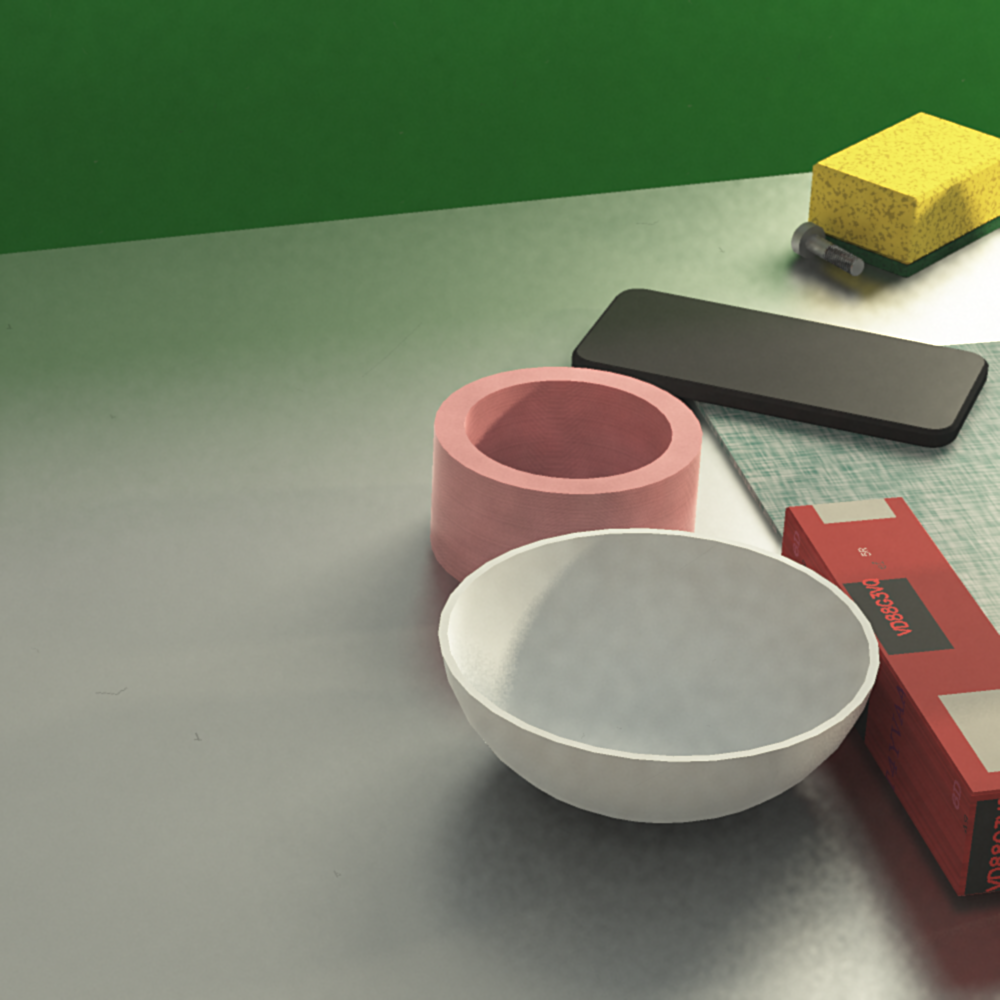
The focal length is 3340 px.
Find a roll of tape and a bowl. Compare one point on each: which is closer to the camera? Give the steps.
Roll of tape: at (557, 443), depth ≈ 126.2 cm
Bowl: at (657, 670), depth ≈ 114.7 cm
Comparison: 114.7 < 126.2
Closer: bowl
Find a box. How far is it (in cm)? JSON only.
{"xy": [919, 675], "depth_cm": 108.9}
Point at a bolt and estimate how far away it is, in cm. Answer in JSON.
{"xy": [817, 244], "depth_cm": 145.4}
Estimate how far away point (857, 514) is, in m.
1.180
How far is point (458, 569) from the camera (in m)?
1.210
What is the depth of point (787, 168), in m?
1.694
